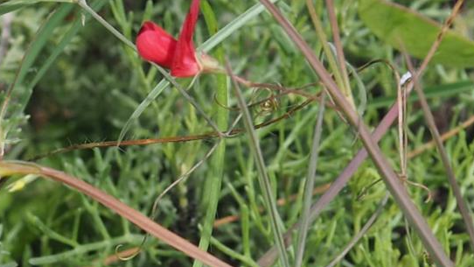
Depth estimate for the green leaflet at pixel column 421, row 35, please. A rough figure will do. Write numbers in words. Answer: Three hundred seventeen millimetres.
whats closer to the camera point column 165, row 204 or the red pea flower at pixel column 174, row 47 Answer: The red pea flower at pixel column 174, row 47.
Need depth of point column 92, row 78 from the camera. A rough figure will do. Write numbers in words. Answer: Three hundred seventy-one millimetres.
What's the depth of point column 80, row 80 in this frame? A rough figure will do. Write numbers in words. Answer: Three hundred sixty-seven millimetres.
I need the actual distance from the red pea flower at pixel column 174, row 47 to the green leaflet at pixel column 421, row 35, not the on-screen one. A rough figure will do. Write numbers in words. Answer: Sixty-nine millimetres.
